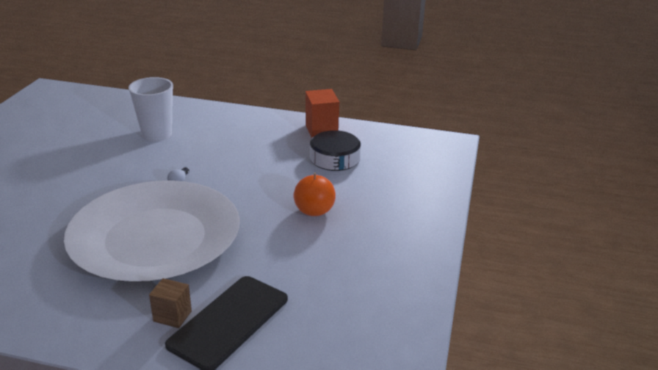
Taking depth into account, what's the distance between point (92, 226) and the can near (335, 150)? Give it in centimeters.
39.0 centimetres
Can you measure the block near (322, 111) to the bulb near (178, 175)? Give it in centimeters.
28.0 centimetres
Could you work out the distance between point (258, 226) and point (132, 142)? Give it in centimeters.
33.9 centimetres
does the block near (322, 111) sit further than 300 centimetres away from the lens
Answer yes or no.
No
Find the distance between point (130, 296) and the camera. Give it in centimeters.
87.2 centimetres
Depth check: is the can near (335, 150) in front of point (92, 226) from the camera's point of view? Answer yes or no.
No
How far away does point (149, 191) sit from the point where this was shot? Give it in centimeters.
104.7 centimetres
